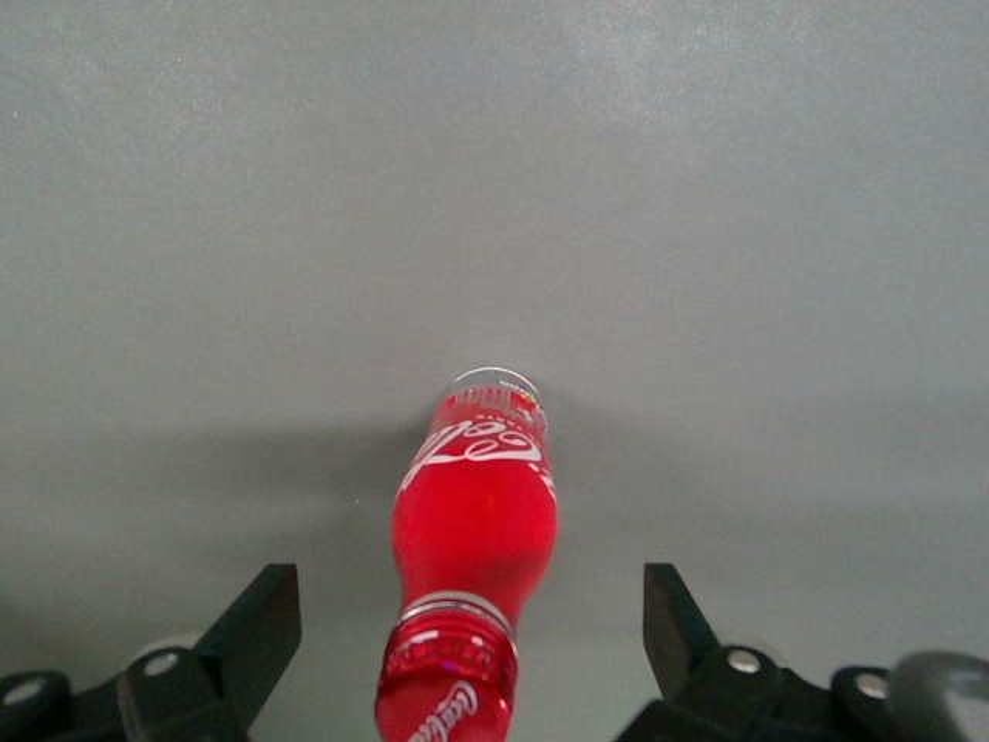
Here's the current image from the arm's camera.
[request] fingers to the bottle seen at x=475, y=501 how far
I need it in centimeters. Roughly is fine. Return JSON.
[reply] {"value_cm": 2}
